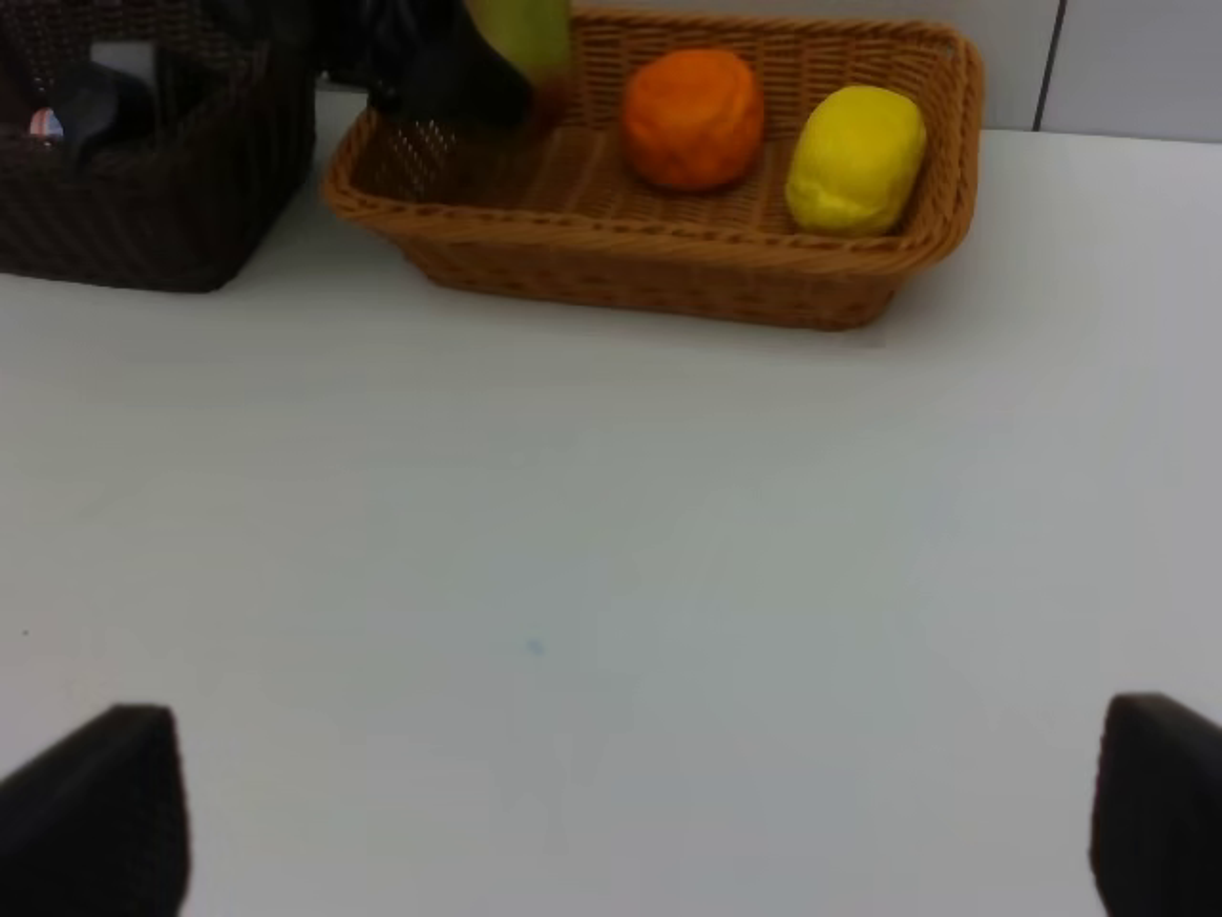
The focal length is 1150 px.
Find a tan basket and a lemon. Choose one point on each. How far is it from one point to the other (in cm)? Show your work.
Tan basket: pixel (554, 220), depth ≈ 50.9 cm
Lemon: pixel (860, 153), depth ≈ 52.5 cm
Gap across the image ≈ 14.2 cm
Depth gap = 52.5 − 50.9 = 1.6 cm
Total distance = √(gap across the image² + depth gap²) = √(14.2² + 1.6²) = 14.3 cm
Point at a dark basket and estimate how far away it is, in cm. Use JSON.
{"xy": [167, 211], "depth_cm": 54.0}
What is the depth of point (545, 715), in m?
0.42
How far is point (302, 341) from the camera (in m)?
0.58
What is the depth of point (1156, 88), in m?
0.61
